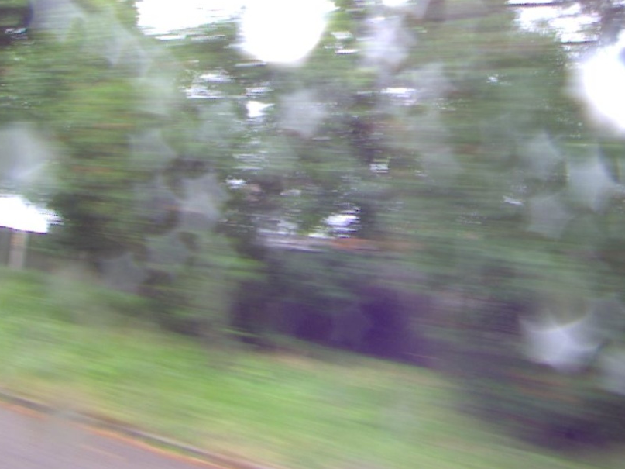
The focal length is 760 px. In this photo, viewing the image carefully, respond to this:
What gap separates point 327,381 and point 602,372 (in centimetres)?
295

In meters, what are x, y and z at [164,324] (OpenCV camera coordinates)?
(-1.96, 1.17, 10.36)

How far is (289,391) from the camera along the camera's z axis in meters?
6.58

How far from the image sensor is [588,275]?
19.5 ft

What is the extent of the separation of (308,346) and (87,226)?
419 centimetres

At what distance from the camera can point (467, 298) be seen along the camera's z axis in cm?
534

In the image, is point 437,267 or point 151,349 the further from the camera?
point 151,349

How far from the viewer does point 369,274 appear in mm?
10097

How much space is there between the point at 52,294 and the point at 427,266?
810 centimetres

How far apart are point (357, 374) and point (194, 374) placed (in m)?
2.14

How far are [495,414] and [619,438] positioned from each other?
109 cm

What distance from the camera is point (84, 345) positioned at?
8033mm

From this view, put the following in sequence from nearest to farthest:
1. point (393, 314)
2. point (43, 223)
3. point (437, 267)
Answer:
point (437, 267) → point (43, 223) → point (393, 314)

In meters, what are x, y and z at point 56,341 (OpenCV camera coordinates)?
(-2.64, 1.08, 8.11)

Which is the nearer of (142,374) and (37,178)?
(142,374)

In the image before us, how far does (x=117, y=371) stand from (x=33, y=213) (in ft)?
12.1

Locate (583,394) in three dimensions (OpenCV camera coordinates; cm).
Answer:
(182, 103, 495)

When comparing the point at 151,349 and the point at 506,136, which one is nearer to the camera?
the point at 506,136

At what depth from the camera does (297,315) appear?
12.8 metres

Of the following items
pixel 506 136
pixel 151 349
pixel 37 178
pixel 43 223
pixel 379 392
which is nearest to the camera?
pixel 506 136

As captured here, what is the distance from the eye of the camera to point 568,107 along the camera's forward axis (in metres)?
6.84

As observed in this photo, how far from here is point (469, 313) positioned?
6.64 m

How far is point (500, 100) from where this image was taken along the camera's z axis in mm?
5257
